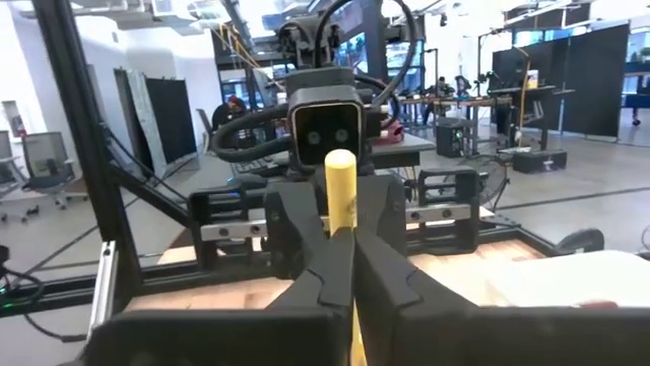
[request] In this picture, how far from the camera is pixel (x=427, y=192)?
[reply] around 21.8cm
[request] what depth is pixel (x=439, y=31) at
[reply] around 500.6cm
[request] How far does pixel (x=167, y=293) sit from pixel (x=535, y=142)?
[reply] around 490.0cm
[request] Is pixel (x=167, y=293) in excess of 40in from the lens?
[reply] no
